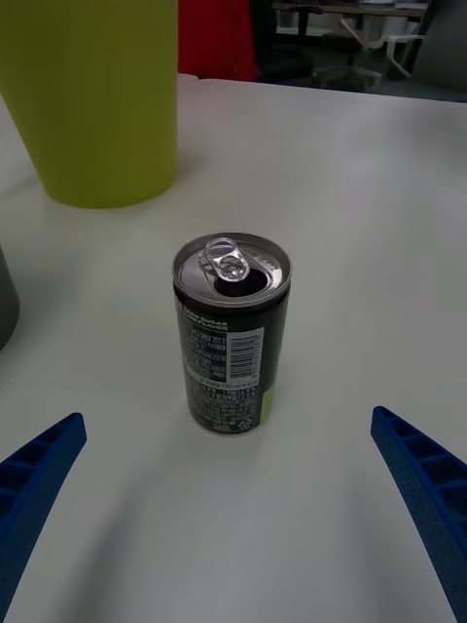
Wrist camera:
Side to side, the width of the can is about 48 mm.
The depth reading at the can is 161 mm.
